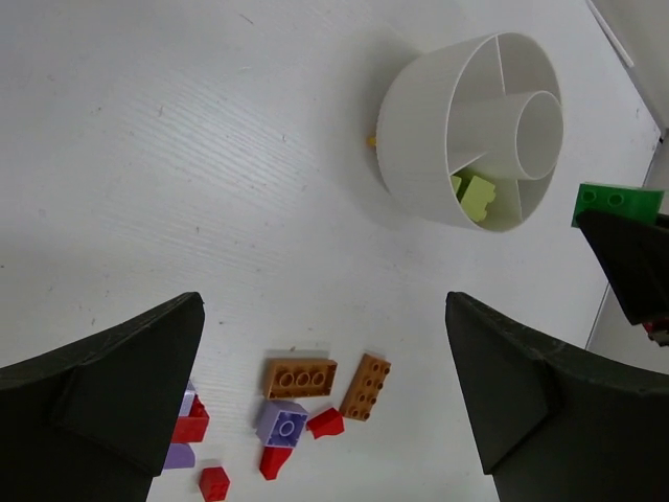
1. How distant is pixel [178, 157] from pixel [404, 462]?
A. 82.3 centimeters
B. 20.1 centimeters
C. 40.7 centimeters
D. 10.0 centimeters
C
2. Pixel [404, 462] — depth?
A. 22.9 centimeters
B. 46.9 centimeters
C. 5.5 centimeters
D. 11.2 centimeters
B
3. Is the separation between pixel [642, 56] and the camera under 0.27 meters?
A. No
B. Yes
A
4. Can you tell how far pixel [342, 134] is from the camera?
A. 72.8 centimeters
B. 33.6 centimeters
B
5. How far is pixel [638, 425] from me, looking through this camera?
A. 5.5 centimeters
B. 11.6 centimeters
A
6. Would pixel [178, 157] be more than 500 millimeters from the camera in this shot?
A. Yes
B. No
B
